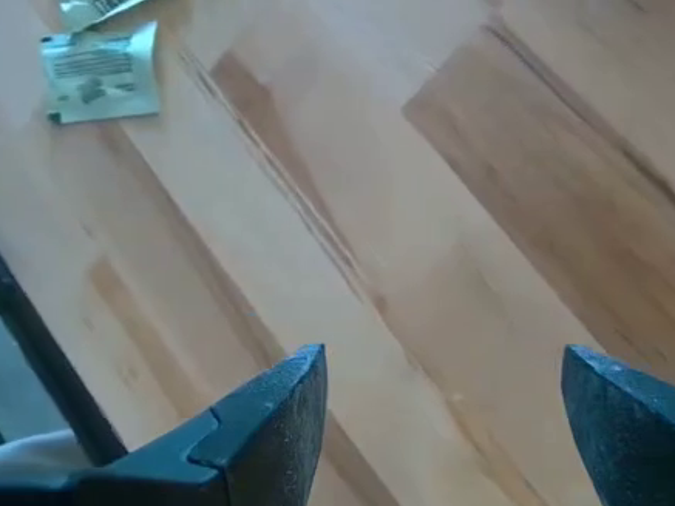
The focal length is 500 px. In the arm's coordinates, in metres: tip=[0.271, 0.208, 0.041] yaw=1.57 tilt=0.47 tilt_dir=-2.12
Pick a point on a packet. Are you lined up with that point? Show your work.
Packet: at (98, 67)
Spot straight below the gripper: (503, 319)
Offset right in the image ≈ -0.161 m
Offset up in the image ≈ 0.091 m
Image right, in the arm's axes = (cos(yaw), sin(yaw)) = (cos(1.57), sin(1.57)) = (0.001, 1.000)
Image up, in the arm's axes = (-sin(yaw), cos(yaw)) = (-1.000, 0.001)
Move = offset right × image right + offset up × image up = -0.161 × (0.001, 1.000) + 0.091 × (-1.000, 0.001) = (-0.091, -0.161) m
New position = tip + move = (0.271, 0.208) + (-0.091, -0.161) = (0.180, 0.047) m
Distance to move = √((-0.091)² + (-0.161)²) = 0.185 m
Lined up (within 0.02 m)? 0.185 ≥ 0.02, so no
